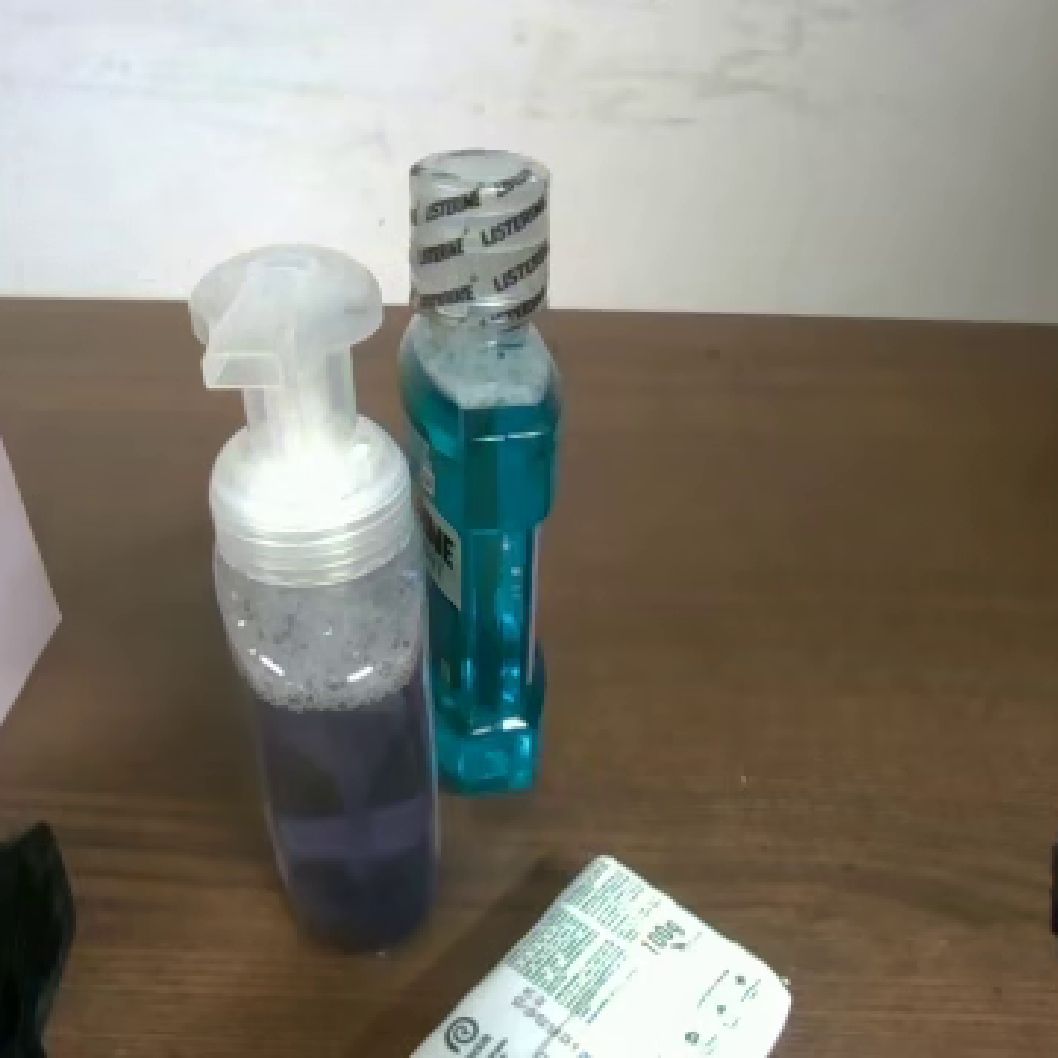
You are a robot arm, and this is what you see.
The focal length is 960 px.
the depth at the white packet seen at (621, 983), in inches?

About 8.2 in.

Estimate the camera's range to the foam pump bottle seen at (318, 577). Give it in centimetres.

18.5 cm, roughly.

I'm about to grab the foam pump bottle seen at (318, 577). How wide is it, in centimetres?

Somewhere near 4.1 cm.

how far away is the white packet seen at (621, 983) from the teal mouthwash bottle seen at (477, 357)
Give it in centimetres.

About 14.1 cm.

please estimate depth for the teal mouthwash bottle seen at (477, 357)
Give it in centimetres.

It's about 21.5 cm away.

